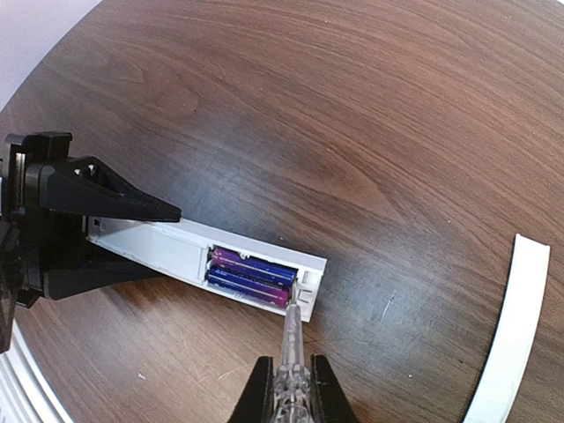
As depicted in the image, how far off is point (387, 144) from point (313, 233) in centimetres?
7.8

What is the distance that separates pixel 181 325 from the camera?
17.0 centimetres

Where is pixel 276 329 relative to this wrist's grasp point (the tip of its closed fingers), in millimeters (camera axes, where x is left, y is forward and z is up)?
(7, 69, -13)

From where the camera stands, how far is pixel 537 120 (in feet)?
0.577

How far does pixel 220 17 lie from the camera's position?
0.277 m

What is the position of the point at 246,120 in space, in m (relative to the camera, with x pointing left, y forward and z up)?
(0.030, 0.215, 0.067)

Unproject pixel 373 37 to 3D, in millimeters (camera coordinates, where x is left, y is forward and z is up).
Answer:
(-77, 228, 153)

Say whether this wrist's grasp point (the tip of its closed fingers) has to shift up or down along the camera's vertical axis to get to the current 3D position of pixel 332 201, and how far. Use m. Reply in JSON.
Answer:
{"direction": "up", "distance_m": 0.060}

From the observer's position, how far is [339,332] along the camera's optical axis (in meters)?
0.155

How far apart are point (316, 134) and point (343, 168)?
1.27 inches

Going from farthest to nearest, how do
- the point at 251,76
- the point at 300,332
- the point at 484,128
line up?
1. the point at 251,76
2. the point at 484,128
3. the point at 300,332

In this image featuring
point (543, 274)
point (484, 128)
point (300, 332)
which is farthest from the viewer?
point (484, 128)

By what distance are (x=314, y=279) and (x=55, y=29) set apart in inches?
24.15

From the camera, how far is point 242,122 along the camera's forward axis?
0.215 meters

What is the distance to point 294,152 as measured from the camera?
19.9 cm

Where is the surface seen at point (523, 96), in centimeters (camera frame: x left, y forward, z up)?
(-20.0, 18.5, 9.6)

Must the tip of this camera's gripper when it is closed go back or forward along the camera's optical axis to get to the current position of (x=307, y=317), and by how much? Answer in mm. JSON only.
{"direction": "forward", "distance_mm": 52}

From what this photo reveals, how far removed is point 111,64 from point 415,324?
395 mm

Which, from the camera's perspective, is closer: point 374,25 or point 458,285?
point 458,285

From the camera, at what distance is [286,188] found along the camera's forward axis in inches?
7.49

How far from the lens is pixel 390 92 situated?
0.668 ft

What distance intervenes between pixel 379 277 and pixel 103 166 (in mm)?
178

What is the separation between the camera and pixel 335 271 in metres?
0.167

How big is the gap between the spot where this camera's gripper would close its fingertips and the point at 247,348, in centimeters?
7.6

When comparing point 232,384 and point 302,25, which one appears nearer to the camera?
point 232,384

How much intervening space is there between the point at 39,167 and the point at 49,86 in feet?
1.120

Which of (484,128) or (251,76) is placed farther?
(251,76)
